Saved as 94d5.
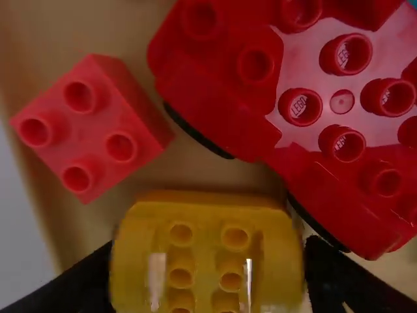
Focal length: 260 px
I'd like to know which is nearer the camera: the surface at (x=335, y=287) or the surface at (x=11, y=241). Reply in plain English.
The surface at (x=335, y=287) is the nearer one.
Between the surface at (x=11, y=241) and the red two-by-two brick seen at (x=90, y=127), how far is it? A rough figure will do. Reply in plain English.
Looks like 9 cm.
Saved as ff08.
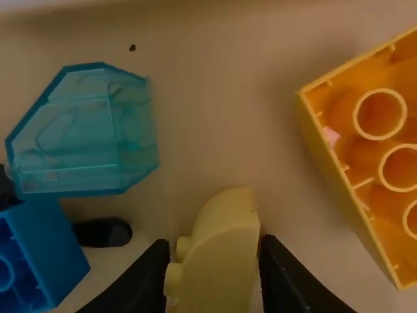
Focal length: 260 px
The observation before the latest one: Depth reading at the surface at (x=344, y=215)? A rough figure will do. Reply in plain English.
Looks like 7 cm.
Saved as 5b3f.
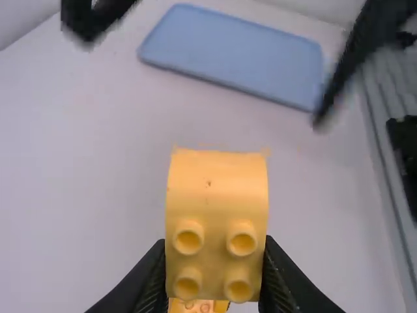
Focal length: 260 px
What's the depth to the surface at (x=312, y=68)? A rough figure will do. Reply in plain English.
57 cm, roughly.
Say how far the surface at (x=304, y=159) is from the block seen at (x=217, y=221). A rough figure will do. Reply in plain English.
Looks like 36 cm.
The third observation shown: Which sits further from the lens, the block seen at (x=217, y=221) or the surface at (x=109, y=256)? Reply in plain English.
The surface at (x=109, y=256) is the farther one.
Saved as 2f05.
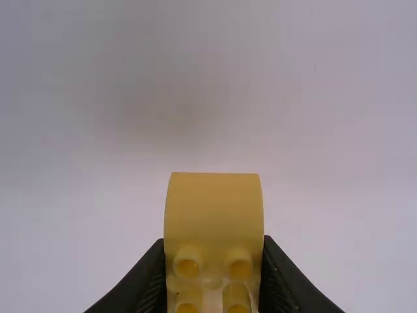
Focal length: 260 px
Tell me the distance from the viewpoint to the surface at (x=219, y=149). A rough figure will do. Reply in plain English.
The depth is 16 cm.
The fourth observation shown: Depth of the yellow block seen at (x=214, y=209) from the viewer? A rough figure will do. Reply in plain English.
Roughly 8 cm.
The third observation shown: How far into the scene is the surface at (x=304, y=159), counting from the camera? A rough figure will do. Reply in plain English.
It's roughly 41 cm from the lens.
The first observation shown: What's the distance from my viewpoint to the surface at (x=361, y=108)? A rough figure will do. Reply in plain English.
Close to 7 cm.
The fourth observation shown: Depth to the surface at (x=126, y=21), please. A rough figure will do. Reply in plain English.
Approximately 12 cm.
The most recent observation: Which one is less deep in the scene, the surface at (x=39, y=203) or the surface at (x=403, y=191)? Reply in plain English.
The surface at (x=39, y=203) is closest.
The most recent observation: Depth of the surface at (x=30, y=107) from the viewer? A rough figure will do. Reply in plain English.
The surface at (x=30, y=107) sits about 13 cm away.
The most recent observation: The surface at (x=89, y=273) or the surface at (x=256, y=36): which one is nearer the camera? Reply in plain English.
The surface at (x=256, y=36), I think.
